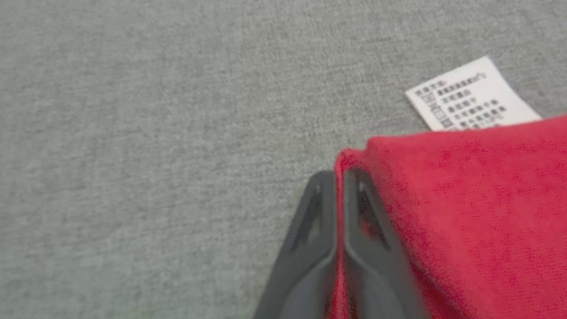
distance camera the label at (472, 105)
4.5 inches
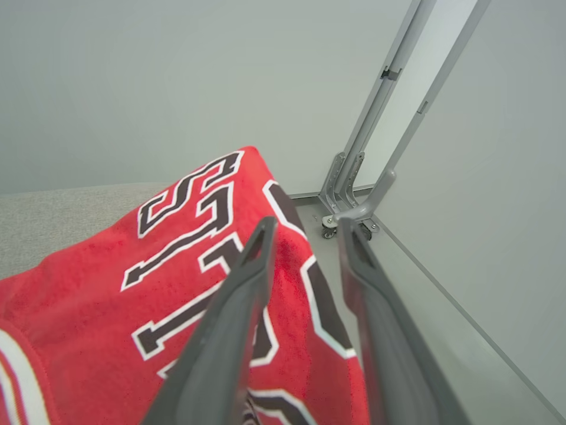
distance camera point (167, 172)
26.6 inches
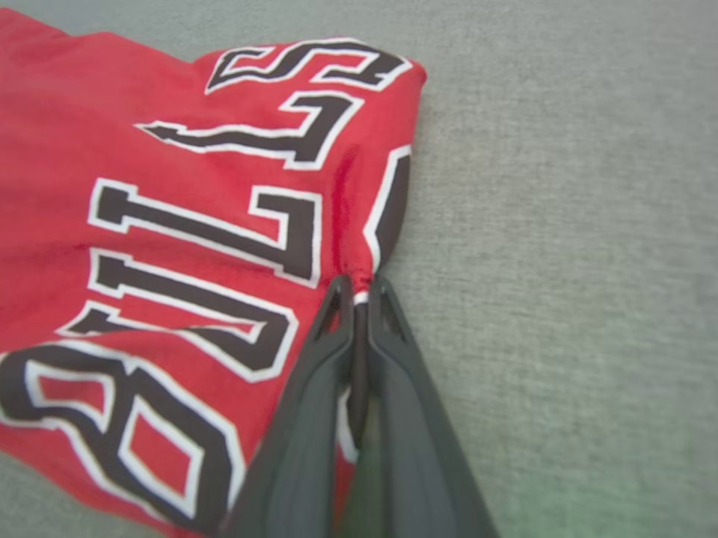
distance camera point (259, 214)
3.7 inches
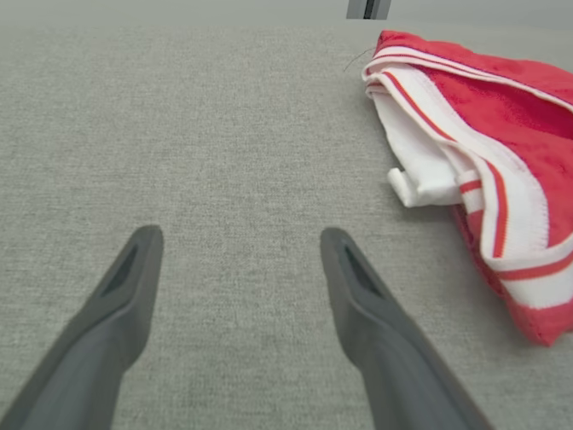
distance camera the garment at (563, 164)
7.1 inches
